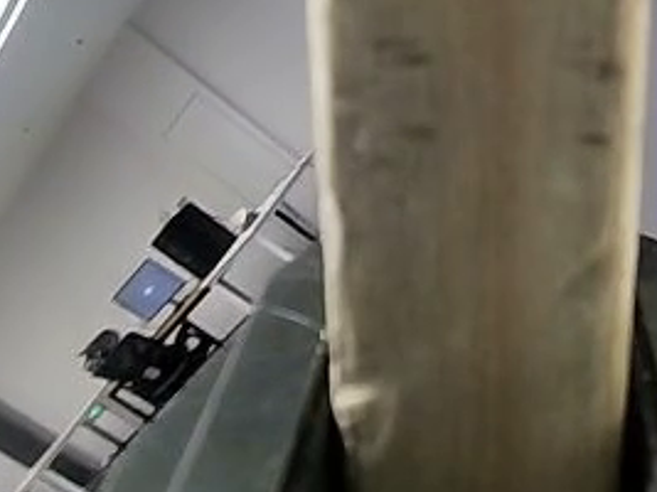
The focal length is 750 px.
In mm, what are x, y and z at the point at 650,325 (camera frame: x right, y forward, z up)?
(29, 64, -8)

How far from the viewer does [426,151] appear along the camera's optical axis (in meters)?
0.058

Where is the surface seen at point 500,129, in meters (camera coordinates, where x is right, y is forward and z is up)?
(0.013, 0.056, 0.009)

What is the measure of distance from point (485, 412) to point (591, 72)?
2.9 cm

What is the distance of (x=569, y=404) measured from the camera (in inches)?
2.33

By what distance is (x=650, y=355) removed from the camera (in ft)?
0.202

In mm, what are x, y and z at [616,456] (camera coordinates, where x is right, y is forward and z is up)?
(24, 60, -18)

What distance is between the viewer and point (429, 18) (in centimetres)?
5.5

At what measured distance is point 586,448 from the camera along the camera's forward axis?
0.060 m

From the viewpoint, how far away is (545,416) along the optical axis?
2.36 inches

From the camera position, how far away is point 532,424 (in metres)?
0.060

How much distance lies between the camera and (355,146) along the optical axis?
0.193ft

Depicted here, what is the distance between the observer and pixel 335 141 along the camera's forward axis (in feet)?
0.195
